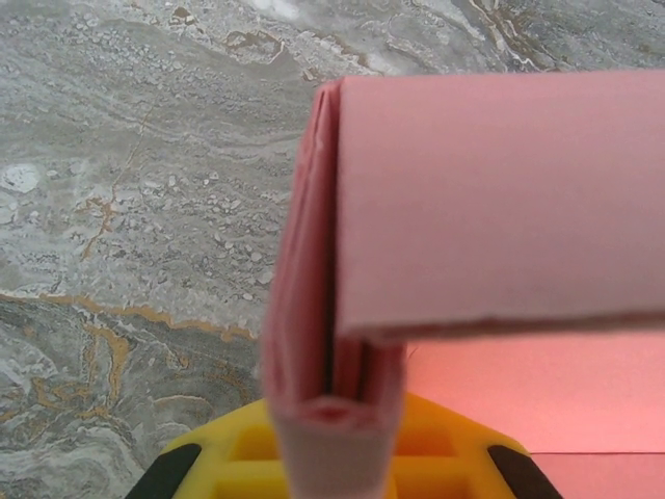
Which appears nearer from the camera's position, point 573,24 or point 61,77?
point 61,77

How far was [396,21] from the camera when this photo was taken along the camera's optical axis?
18.1 centimetres

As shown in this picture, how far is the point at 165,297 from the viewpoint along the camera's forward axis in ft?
0.409

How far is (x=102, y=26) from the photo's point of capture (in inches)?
5.85

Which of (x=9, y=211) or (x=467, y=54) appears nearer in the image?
(x=9, y=211)

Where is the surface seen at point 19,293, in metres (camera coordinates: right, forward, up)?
(-0.092, 0.116, -0.013)

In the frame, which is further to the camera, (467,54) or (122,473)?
(467,54)

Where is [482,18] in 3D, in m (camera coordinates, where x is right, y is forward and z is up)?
(0.069, 0.193, 0.111)

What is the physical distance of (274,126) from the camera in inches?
5.95

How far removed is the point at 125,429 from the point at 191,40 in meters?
0.137

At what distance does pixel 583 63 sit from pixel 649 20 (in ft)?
0.212

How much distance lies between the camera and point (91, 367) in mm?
115

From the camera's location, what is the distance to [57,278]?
12.0cm

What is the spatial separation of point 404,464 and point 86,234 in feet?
0.381

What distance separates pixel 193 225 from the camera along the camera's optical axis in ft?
0.438

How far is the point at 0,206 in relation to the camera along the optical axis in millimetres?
123
